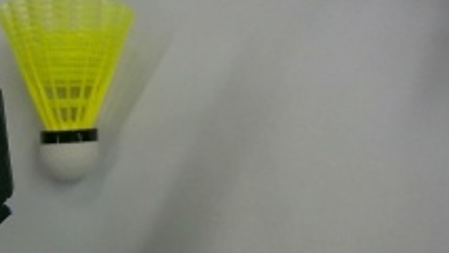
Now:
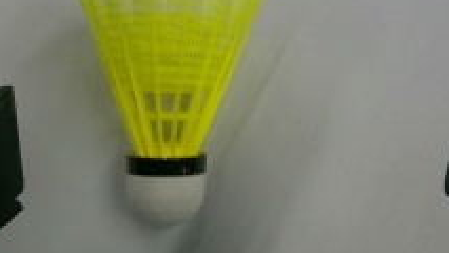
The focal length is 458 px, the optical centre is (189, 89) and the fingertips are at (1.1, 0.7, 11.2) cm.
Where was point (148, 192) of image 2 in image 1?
[53, 155]
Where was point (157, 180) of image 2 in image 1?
[60, 146]
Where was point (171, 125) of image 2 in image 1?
[67, 108]
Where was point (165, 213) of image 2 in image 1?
[67, 170]
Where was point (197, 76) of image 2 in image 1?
[80, 73]
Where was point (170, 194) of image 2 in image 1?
[70, 155]
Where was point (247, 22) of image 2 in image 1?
[119, 33]
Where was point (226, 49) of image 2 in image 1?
[101, 53]
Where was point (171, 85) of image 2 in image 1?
[63, 80]
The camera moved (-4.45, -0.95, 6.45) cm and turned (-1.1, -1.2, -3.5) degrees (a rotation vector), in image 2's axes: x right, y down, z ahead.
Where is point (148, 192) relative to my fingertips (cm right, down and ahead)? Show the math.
In image 1: (53, 155)
Lens distortion: small
With the camera's turn undone = (53, 155) rotated by (1.1, 1.2, 3.5) degrees = (60, 138)
Parallax in x = 60 − 148 = -88 px
Pixels from centre = 60 − 189 = -129 px
Depth = (focal length × move right − pixels from centre × move ahead) ÷ parallax = (458 × (-4.45) − (-129) × 6.45) ÷ (-88) = (-2038.1 − (-832.05)) ÷ (-88) = -1206.05 ÷ (-88) = 13.7 cm
Right of the camera = (x − centre x) × depth ÷ focal length = (148 − 189) × 13.7 ÷ 458 = -1.2 cm
Down from the camera = (y − centre y) × depth ÷ focal length = (192 − 89) × 13.7 ÷ 458 = 3.1 cm
Offset = (right, down, depth) − fingertips = (-1.2, 3.1, 13.7) − (1.1, 0.7, 11.2) = (-2.3, 2.4, 2.5) cm
Between the fingers? no
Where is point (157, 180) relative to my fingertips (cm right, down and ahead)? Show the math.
In image 1: (60, 146)
Lens distortion: small
With the camera's turn undone = (60, 146) rotated by (1.1, 1.2, 3.5) degrees = (68, 129)
Parallax in x = 68 − 157 = -89 px
Pixels from centre = 68 − 189 = -121 px
Depth = (focal length × move right − pixels from centre × move ahead) ÷ parallax = (458 × (-4.45) − (-121) × 6.45) ÷ (-89) = (-2038.1 − (-780.45)) ÷ (-89) = -1257.65 ÷ (-89) = 14.1 cm
Right of the camera = (x − centre x) × depth ÷ focal length = (157 − 189) × 14.1 ÷ 458 = -1.0 cm
Down from the camera = (y − centre y) × depth ÷ focal length = (180 − 89) × 14.1 ÷ 458 = 2.8 cm
Offset = (right, down, depth) − fingertips = (-1.0, 2.8, 14.1) − (1.1, 0.7, 11.2) = (-2.1, 2.1, 2.9) cm
Between the fingers? no
